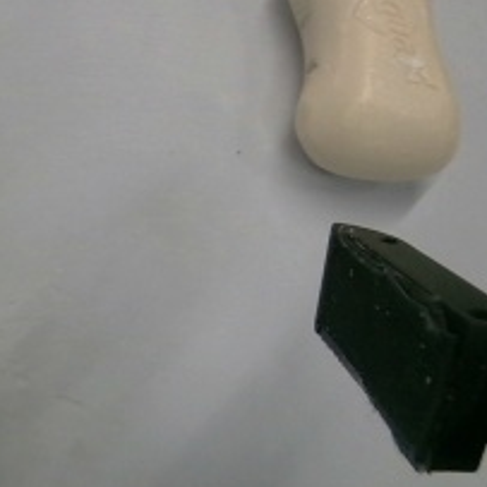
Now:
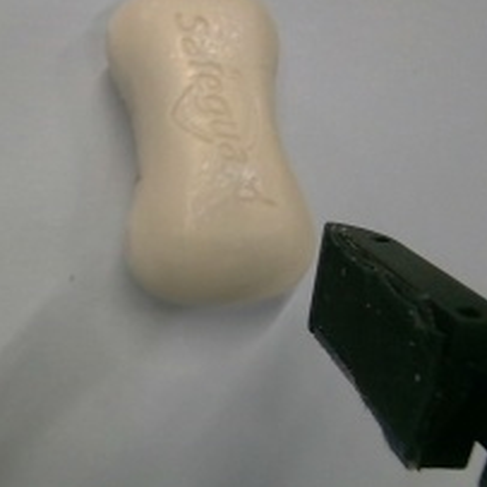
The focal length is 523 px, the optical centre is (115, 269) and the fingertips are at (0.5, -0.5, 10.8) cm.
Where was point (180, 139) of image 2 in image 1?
[361, 30]
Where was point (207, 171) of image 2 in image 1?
[382, 57]
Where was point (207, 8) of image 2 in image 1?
out of view
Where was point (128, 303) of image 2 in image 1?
[284, 179]
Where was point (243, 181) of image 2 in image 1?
[412, 68]
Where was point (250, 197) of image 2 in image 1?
[417, 81]
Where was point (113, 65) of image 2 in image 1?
out of view
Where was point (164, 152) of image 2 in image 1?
[345, 40]
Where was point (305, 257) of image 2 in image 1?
[456, 141]
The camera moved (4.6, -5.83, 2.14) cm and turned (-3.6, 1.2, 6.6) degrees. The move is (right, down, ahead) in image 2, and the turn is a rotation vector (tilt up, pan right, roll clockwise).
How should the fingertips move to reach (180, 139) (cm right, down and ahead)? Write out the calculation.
Match in image 1: (361, 30)
Lens distortion: small
Without the rotation = (361, 30) rotated by (3.6, -1.2, -6.6) degrees = (324, -36)
Parallax in y = -36 − 139 = -175 px
Pixels from centre = -36 − 269 = -305 px
Depth = (focal length × move down − pixels from centre × move ahead) / parallax = (523 × (-5.83) − (-305) × 2.14) / (-175) = (-3049.09 − (-652.7)) / (-175) = -2396.39 / (-175) = 13.7 cm
Right of the camera = (x − centre x) × depth / focal length = (180 − 115) × 13.7 / 523 = 1.7 cm
Down from the camera = (y − centre y) × depth / focal length = (139 − 269) × 13.7 / 523 = -3.4 cm
From the fingertips = (right, down, depth) − fingertips = (1.7, -3.4, 13.7) − (0.5, -0.5, 10.8) = (1.2, -2.9, 2.9) cm
Would the fingertips close on that exact spot? no
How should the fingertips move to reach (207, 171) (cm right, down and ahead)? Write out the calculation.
Match in image 1: (382, 57)
Lens distortion: small
Without the rotation = (382, 57) rotated by (3.6, -1.2, -6.6) degrees = (348, -10)
Parallax in y = -10 − 171 = -181 px
Pixels from centre = -10 − 269 = -279 px
Depth = (focal length × move down − pixels from centre × move ahead) / parallax = (523 × (-5.83) − (-279) × 2.14) / (-181) = (-3049.09 − (-597.06)) / (-181) = -2452.03 / (-181) = 13.5 cm
Right of the camera = (x − centre x) × depth / focal length = (207 − 115) × 13.5 / 523 = 2.4 cm
Down from the camera = (y − centre y) × depth / focal length = (171 − 269) × 13.5 / 523 = -2.5 cm
From the fingertips = (right, down, depth) − fingertips = (2.4, -2.5, 13.5) − (0.5, -0.5, 10.8) = (1.9, -2.0, 2.7) cm
Would the fingertips close on that exact spot? no
